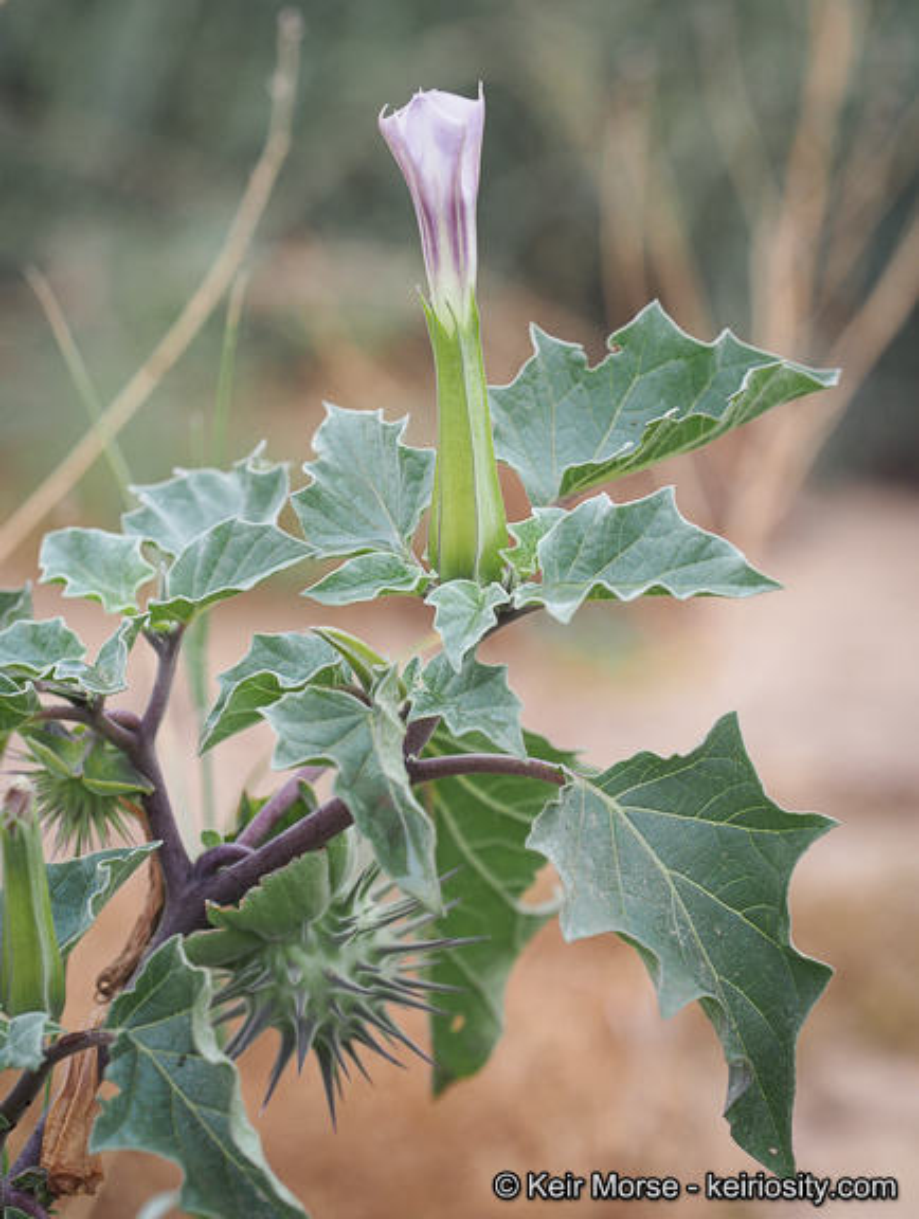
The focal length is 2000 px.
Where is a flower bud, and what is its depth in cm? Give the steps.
Position in the image: (452, 329)
Edges: (435, 92), (473, 578)
Span in the image = √((473 − 435)² + (578 − 92)²) = 487 px
Real span ≈ 6.9 cm
Depth = focal length × real span ÷ span in the image = 2000 × 6.9 ÷ 487 = 28.3 cm
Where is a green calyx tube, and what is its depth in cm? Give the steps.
Position in the image: (464, 460)
Edges: (471, 578), (473, 299)
Span in the image = √((473 − 471)² + (578 − 299)²) = 279 px
Real span ≈ 4.0 cm
Depth = focal length × real span ÷ span in the image = 2000 × 4.0 ÷ 279 = 28.7 cm
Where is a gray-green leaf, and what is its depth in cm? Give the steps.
Position in the image: (701, 906)
Edges: (634, 758), (790, 1173)
Span in the image = √((790 − 634)² + (1173 − 758)²) = 443 px
Real span ≈ 6.1 cm
Depth = focal length × real span ÷ span in the image = 2000 × 6.1 ÷ 443 = 27.5 cm
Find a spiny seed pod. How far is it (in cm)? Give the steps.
Position in the image: (322, 966)
Edges: (191, 959), (460, 942)
Span in the image = √((460 − 191)² + (959 − 942)²) = 270 px
Real span ≈ 4.0 cm
Depth = focal length × real span ÷ span in the image = 2000 × 4.0 ÷ 270 = 29.6 cm
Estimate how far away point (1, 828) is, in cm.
26.4
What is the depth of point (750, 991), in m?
0.275
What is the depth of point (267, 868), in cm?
28.3
